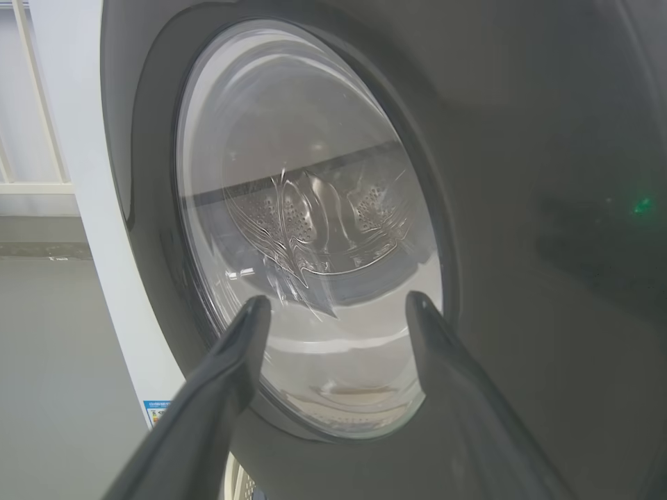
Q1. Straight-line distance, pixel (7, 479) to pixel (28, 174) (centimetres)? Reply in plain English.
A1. The vector from pixel (7, 479) to pixel (28, 174) has a length of 100.0 centimeters.

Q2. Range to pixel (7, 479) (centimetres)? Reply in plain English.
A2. The z-distance from the camera to pixel (7, 479) is 52.4 centimeters.

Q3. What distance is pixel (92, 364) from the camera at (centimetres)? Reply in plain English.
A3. The z-distance from the camera to pixel (92, 364) is 75.5 centimeters.

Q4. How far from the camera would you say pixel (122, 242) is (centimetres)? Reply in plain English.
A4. Looking through the camera, pixel (122, 242) is about 41.2 centimeters away.

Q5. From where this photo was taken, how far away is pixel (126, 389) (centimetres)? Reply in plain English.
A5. Measured from the camera, pixel (126, 389) is 69.4 centimeters away.

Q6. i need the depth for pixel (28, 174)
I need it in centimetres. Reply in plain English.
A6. The scene depth at pixel (28, 174) is 113.6 centimeters.

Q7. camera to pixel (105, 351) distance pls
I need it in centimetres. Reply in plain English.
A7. The distance between the camera and pixel (105, 351) comes out to 79.4 centimeters.

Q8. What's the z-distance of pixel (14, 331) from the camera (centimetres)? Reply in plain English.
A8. Measured from the camera, pixel (14, 331) is 83.8 centimeters away.

